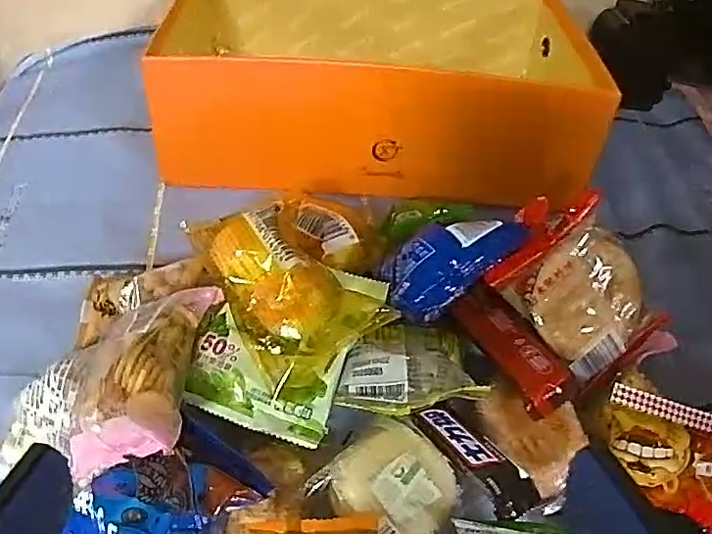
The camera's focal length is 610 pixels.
Query: If a slot were just wide enough for the blue packet at pixel 442,262 to pass through, could the orange box at pixel 289,72 pass through it too?
Result: no
Query: If a label said the orange box at pixel 289,72 is longer than the blue packet at pixel 442,262, would the label be inaccurate?
Result: no
